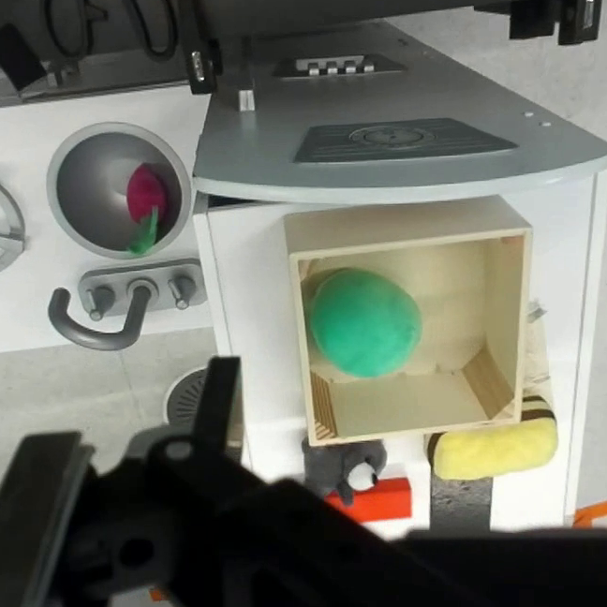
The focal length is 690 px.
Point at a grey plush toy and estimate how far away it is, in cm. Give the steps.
Position in the image: (344, 466)
Opposite edges: (304, 471), (377, 474)
Apparent span = √((377 − 304)² + (474 − 471)²) = 73 px
Physical span ≈ 5.2 cm
Depth = focal length × physical span / apparent span = 690 × 5.2 / 73 = 49.2 cm
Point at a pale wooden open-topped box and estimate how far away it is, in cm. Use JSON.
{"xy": [469, 262], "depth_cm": 43.6}
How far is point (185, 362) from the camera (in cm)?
141.9
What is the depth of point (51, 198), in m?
0.781
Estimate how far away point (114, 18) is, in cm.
48.2
